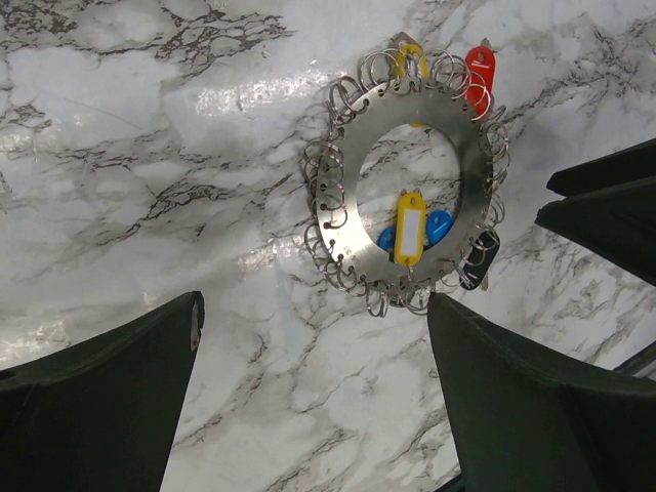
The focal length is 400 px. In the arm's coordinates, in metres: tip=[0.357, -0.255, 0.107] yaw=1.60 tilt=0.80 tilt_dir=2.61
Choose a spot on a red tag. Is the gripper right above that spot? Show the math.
Red tag: pixel (482, 62)
Spot straight below the gripper: (244, 253)
Offset right in the image ≈ 0.166 m
Offset up in the image ≈ 0.116 m
Image right, in the arm's axes = (cos(yaw), sin(yaw)) = (cos(1.60), sin(1.60)) = (-0.029, 1.000)
Image up, in the arm's axes = (-sin(yaw), cos(yaw)) = (-1.000, -0.029)
Move = offset right * image right + offset up * image up = 0.166 * (-0.029, 1.000) + 0.116 * (-1.000, -0.029) = (-0.121, 0.163) m
Target = tip + move = (0.357, -0.255) + (-0.121, 0.163) = (0.236, -0.092) m
Distance to move = sqrt((-0.121)^2 + 0.163^2) = 0.203 m
Lined up (within 0.02 m)? 0.203 >= 0.02, so no
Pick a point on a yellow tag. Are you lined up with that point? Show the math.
Yellow tag: pixel (411, 219)
Spot straight below the gripper: (244, 253)
Offset right in the image ≈ 0.109 m
Offset up in the image ≈ 0.012 m
Image right, in the arm's axes = (cos(yaw), sin(yaw)) = (cos(1.60), sin(1.60)) = (-0.029, 1.000)
Image up, in the arm's axes = (-sin(yaw), cos(yaw)) = (-1.000, -0.029)
Move = offset right * image right + offset up * image up = 0.109 * (-0.029, 1.000) + 0.012 * (-1.000, -0.029) = (-0.015, 0.109) m
Target = tip + move = (0.357, -0.255) + (-0.015, 0.109) = (0.342, -0.146) m
Distance to move = sqrt((-0.015)^2 + 0.109^2) = 0.110 m
Lined up (within 0.02 m)? 0.110 >= 0.02, so no
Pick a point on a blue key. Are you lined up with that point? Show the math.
Blue key: pixel (438, 222)
Spot straight below the gripper: (244, 253)
Offset right in the image ≈ 0.138 m
Offset up in the image ≈ 0.007 m
Image right, in the arm's axes = (cos(yaw), sin(yaw)) = (cos(1.60), sin(1.60)) = (-0.029, 1.000)
Image up, in the arm's axes = (-sin(yaw), cos(yaw)) = (-1.000, -0.029)
Move = offset right * image right + offset up * image up = 0.138 * (-0.029, 1.000) + 0.007 * (-1.000, -0.029) = (-0.011, 0.138) m
Target = tip + move = (0.357, -0.255) + (-0.011, 0.138) = (0.346, -0.117) m
Distance to move = sqrt((-0.011)^2 + 0.138^2) = 0.138 m
Lined up (within 0.02 m)? 0.138 >= 0.02, so no
